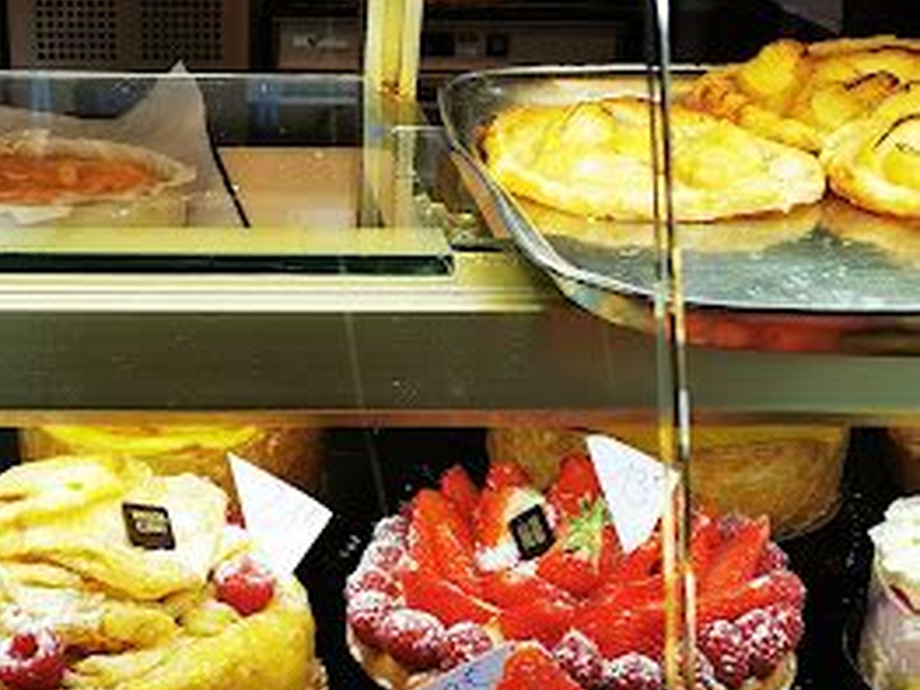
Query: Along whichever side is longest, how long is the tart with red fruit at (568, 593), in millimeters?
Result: ~152 mm
